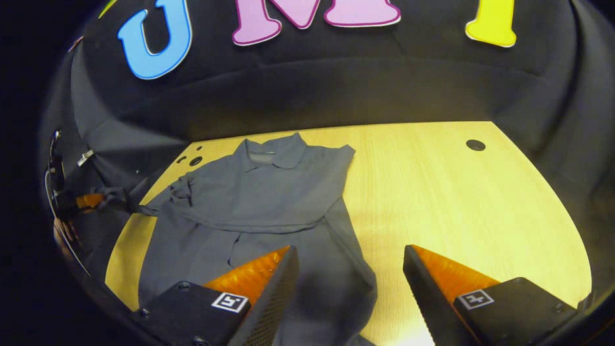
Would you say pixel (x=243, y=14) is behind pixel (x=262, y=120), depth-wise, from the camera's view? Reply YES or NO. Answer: NO
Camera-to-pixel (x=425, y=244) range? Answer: 27.2 cm, roughly.
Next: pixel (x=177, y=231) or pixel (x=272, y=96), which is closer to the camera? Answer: Going with pixel (x=177, y=231).
